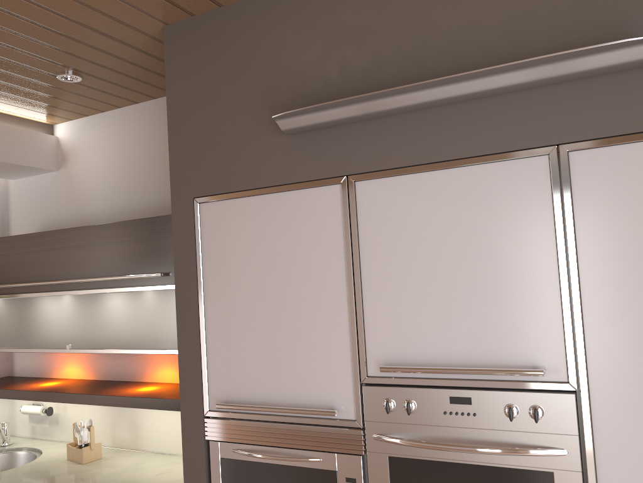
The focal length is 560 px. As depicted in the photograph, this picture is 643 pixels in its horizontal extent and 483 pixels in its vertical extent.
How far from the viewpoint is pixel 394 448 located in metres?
1.62

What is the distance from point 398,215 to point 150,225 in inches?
49.8

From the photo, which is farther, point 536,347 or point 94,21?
point 94,21

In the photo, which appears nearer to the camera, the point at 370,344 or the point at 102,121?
the point at 370,344

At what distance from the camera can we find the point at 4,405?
3301mm

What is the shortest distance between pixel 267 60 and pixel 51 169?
73.8 inches

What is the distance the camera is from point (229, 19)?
1.93m

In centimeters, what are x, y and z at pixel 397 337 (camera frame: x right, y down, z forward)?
(22, 28, 163)

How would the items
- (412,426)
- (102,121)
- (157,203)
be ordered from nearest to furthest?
(412,426) → (157,203) → (102,121)

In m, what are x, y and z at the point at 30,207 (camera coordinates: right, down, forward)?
(-1.72, -0.20, 3.29)

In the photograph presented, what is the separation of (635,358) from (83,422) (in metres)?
2.75

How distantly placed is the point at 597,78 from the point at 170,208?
203 cm

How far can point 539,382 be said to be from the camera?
1451 millimetres

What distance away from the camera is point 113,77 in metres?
2.53

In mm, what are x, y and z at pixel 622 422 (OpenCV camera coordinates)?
(740, 445, 1368)

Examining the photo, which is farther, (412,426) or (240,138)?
(240,138)

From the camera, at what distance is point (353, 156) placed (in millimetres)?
1702

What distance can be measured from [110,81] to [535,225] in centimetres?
203

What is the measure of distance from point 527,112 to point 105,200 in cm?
230

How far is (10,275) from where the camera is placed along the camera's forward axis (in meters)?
2.86

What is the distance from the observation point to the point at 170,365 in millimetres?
2778

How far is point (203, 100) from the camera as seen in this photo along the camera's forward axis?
1966 mm

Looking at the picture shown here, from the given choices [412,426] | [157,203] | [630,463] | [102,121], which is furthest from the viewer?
[102,121]
